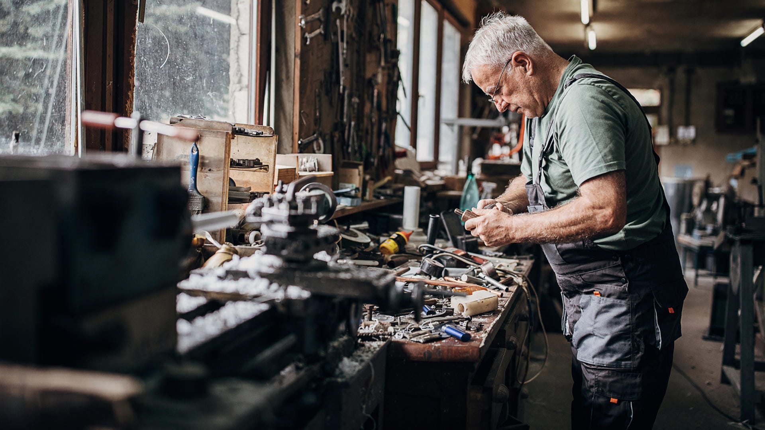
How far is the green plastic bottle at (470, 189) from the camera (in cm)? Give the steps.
Edge pixels: (473, 174), (464, 210)
True span across the line of sight ≈ 26.4 cm
Span in pixels = √((473 - 464)² + (210 - 174)²) = 37 px
Focal length ≈ 560 px
Depth = focal length · true span / span in pixels = 560 · 26.4 / 37 = 399.6 cm
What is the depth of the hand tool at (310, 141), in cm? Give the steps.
Edge pixels: (298, 143), (323, 143)
True span across the line of sight ≈ 13.4 cm
Span in pixels = 323 - 298 = 25 px
Depth = focal length · true span / span in pixels = 560 · 13.4 / 25 = 300.2 cm
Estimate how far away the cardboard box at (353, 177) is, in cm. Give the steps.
Edge pixels: (356, 161), (356, 195)
True span across the line of sight ≈ 18.9 cm
Span in pixels = 195 - 161 = 34 px
Depth = focal length · true span / span in pixels = 560 · 18.9 / 34 = 311.3 cm
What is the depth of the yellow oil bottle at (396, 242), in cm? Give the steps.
Edge pixels: (382, 254), (413, 230)
True span across the line of sight ≈ 18.4 cm
Span in pixels = √((413 - 382)² + (254 - 230)²) = 39 px
Depth = focal length · true span / span in pixels = 560 · 18.4 / 39 = 264.2 cm
